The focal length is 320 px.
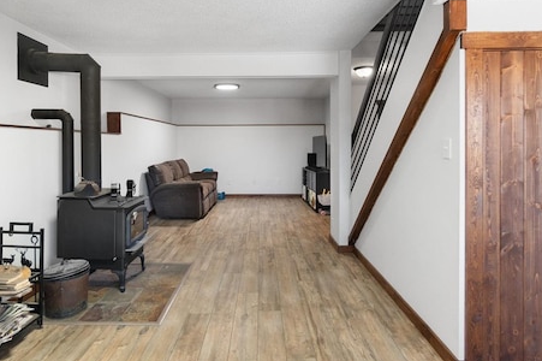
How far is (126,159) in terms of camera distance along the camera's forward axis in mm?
4955

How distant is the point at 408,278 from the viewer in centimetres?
255

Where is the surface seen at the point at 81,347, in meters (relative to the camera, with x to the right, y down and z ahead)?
(-1.26, 1.08, 2.13)

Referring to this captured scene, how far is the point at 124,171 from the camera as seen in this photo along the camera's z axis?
488 cm

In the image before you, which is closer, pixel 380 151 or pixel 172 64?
pixel 380 151

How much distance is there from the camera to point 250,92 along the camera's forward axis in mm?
6839

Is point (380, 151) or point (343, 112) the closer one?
point (380, 151)

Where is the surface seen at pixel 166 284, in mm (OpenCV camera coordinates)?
(-1015, 981, 3091)

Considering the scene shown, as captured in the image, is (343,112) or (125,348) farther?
(343,112)

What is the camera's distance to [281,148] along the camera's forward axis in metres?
8.14

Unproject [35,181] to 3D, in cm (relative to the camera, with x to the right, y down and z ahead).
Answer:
(-216, 0, 280)

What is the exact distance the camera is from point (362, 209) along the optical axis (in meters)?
3.42

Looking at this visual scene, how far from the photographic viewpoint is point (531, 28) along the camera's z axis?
1.75 metres

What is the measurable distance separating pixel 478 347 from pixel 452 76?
5.09ft

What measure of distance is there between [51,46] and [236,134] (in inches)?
207

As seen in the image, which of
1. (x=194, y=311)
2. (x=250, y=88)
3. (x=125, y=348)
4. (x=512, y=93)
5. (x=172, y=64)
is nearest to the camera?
(x=512, y=93)

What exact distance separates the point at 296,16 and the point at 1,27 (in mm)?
2397

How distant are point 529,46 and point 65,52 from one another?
3.98m

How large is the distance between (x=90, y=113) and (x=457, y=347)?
330 cm

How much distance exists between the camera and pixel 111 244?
282 centimetres

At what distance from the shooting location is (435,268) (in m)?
2.14

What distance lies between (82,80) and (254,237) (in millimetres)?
2996

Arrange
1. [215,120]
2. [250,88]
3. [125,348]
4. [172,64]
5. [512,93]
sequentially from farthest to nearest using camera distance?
[215,120] > [250,88] > [172,64] > [125,348] > [512,93]
